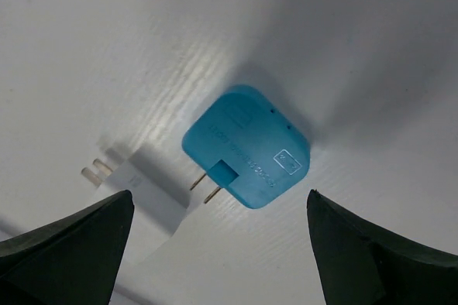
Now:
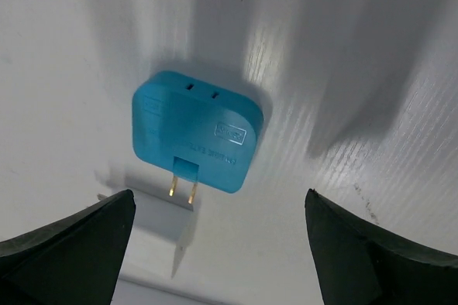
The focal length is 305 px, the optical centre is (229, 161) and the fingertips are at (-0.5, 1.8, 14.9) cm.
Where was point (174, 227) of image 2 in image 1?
[172, 219]
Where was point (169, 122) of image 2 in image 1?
[241, 132]
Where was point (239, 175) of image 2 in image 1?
[269, 196]
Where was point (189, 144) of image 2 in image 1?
[244, 156]
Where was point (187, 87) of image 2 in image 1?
[270, 110]
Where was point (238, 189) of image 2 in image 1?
[259, 207]
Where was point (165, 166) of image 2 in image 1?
[203, 164]
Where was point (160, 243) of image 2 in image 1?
[154, 230]
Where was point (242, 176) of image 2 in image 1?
[271, 199]
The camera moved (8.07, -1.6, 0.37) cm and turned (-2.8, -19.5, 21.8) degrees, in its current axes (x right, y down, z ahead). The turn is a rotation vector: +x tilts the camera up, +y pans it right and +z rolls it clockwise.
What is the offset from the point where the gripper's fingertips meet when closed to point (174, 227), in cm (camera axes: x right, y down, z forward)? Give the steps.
Same point in image 1: (172, 219)
Lens distortion: small
Without the rotation = (172, 219) rotated by (2.8, 19.5, -21.8) degrees = (297, 201)
Disparity in x = 297 - 174 = 123 px
Pixels from centre = 297 - 229 = 68 px
Depth = (focal length × move right - pixels from centre × move ahead) / disparity = (305 × 8.07 - 68 × 0.37) / 123 = (2461.35 - 25.16) / 123 = 2436.19 / 123 = 19.8 cm
Right of the camera = (x - centre x) × depth / focal length = (174 - 229) × 19.8 / 305 = -3.6 cm
Down from the camera = (y - centre y) × depth / focal length = (227 - 161) × 19.8 / 305 = 4.3 cm
From the fingertips = (right, down, depth) - fingertips = (-3.6, 4.3, 19.8) - (-0.5, 1.8, 14.9) = (-3.1, 2.5, 4.9) cm
If I closed now, would that point be between the fingertips? no
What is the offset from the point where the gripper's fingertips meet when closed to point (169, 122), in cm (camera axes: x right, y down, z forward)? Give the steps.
Same point in image 1: (241, 132)
Lens distortion: small
Without the rotation = (241, 132) rotated by (2.8, 19.5, -21.8) degrees = (332, 91)
Disparity in x = 332 - 169 = 163 px
Pixels from centre = 332 - 229 = 103 px
Depth = (focal length × move right - pixels from centre × move ahead) / disparity = (305 × 8.07 - 103 × 0.37) / 163 = (2461.35 - 38.11) / 163 = 2423.24 / 163 = 14.9 cm
Right of the camera = (x - centre x) × depth / focal length = (169 - 229) × 14.9 / 305 = -2.9 cm
Down from the camera = (y - centre y) × depth / focal length = (122 - 161) × 14.9 / 305 = -1.9 cm
From the fingertips = (right, down, depth) - fingertips = (-2.9, -1.9, 14.9) - (-0.5, 1.8, 14.9) = (-2.4, -3.7, 0.0) cm
If I closed now, would that point be between the fingertips? no
